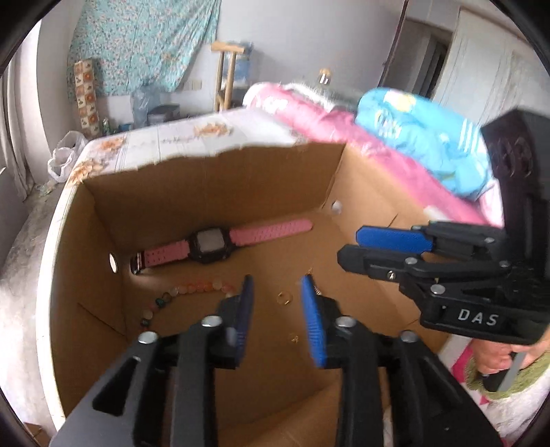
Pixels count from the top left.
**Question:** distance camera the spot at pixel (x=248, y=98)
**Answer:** 75.9 cm.

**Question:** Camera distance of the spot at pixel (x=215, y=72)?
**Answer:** 139.9 cm.

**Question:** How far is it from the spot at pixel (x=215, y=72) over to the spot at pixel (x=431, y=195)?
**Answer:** 186.3 cm.

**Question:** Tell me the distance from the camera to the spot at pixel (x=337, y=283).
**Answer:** 23.4 cm.

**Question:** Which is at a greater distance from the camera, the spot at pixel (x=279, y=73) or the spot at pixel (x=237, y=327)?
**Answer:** The spot at pixel (x=279, y=73).

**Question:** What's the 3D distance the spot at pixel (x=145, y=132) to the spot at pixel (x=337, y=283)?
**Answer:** 55.1 cm.

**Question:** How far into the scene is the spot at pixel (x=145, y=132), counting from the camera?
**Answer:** 42.8 cm.

